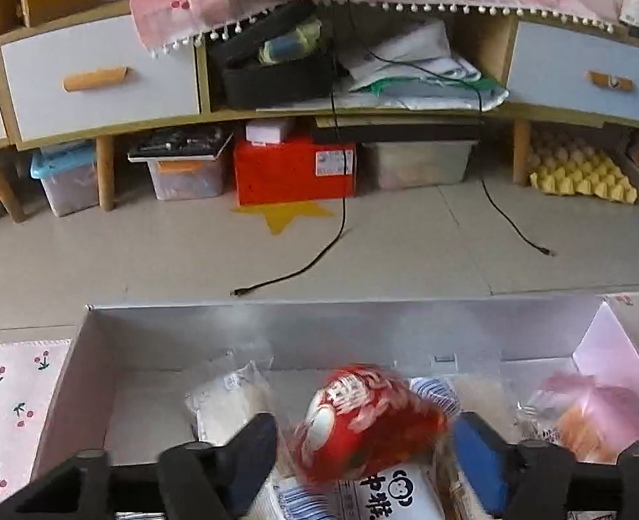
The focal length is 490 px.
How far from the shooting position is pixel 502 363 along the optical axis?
23.2 centimetres

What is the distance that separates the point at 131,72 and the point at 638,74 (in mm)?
959

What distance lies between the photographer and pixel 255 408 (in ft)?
0.59

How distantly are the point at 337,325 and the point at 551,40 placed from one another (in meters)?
0.81

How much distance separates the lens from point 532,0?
0.73m

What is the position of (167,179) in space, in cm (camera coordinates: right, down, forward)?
(-29.5, -15.9, 91.0)

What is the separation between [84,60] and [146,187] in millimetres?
327

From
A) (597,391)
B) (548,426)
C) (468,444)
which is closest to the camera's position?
(468,444)

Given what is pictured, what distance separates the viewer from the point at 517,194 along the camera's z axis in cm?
97.0

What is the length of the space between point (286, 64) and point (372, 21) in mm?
219

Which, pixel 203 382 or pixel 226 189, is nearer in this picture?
pixel 203 382

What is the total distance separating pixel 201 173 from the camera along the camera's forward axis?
910mm

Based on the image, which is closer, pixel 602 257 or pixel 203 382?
pixel 203 382

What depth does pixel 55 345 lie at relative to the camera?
23.7 cm

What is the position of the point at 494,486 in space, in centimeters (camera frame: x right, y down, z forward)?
(3.6, 4.8, 9.1)

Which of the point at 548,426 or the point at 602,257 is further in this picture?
the point at 602,257

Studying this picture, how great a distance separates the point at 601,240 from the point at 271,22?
2.411 feet

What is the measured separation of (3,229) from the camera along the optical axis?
2.990 ft

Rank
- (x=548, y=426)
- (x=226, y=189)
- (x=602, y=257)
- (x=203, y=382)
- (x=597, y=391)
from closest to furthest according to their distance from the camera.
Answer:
(x=597, y=391) < (x=548, y=426) < (x=203, y=382) < (x=602, y=257) < (x=226, y=189)

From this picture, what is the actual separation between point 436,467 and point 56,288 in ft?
2.60

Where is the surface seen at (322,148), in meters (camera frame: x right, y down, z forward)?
(0.004, -0.201, 0.871)

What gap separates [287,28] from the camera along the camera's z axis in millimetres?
713

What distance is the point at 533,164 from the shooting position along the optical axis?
1002mm
